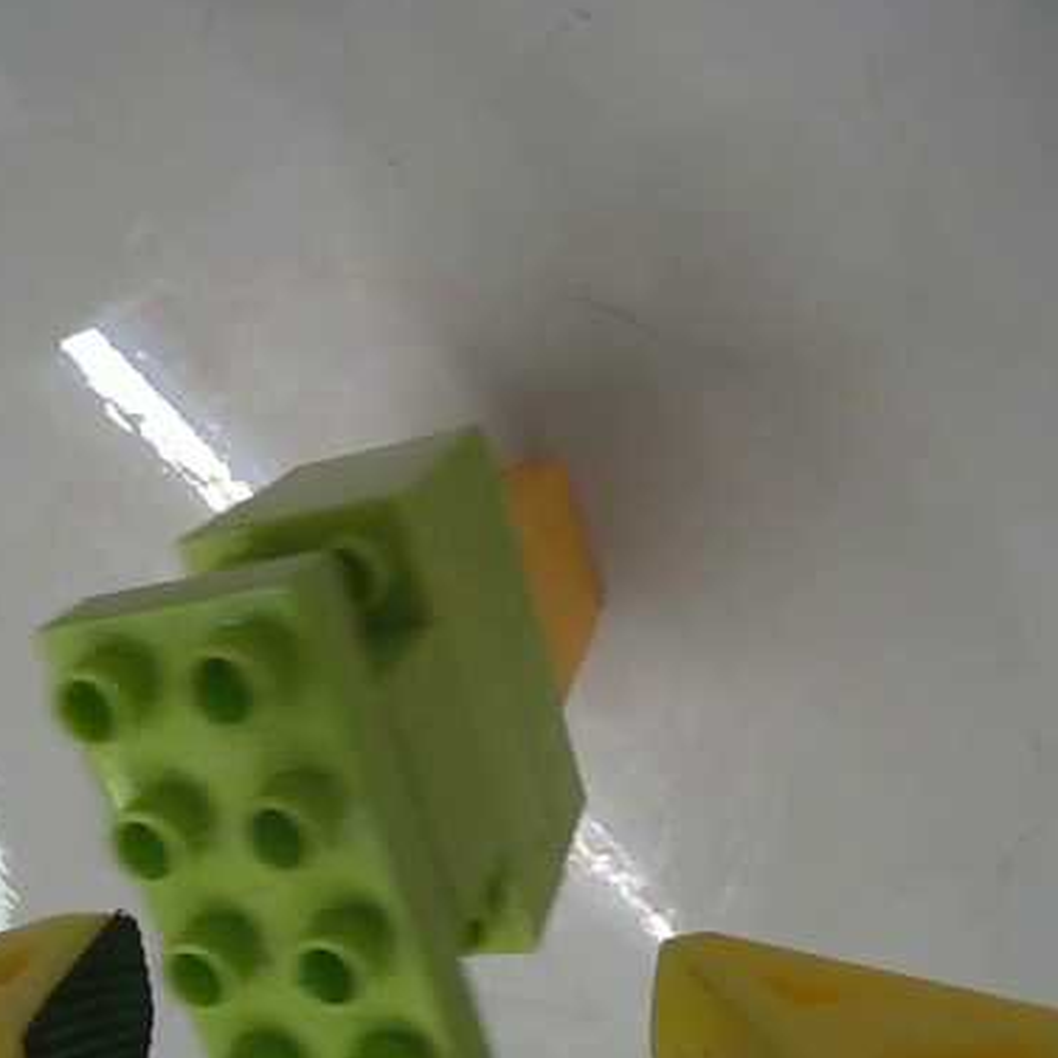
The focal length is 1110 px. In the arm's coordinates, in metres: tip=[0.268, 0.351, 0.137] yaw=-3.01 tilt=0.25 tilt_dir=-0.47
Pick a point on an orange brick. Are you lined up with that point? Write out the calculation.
Orange brick: at (561, 564)
Where the gripper would land: (525, 715)
Error right in the picture ≈ -0.002 m
Error up in the picture ≈ 0.002 m
Picture right, in the arm's axes = (cos(yaw), sin(yaw)) = (cos(-3.01), sin(-3.01)) = (-0.991, -0.131)
Picture up, in the arm's axes = (-sin(yaw), cos(yaw)) = (0.131, -0.991)
Move = error right · picture right + error up · picture up = -0.002 · (-0.991, -0.131) + 0.002 · (0.131, -0.991) = (0.002, -0.002) m
Target = tip + move = (0.268, 0.351) + (0.002, -0.002) = (0.270, 0.349) m
Length of the move = √(0.002² + (-0.002)²) = 0.003 m
Lined up (within 0.02 m)? 0.003 < 0.02, so yes
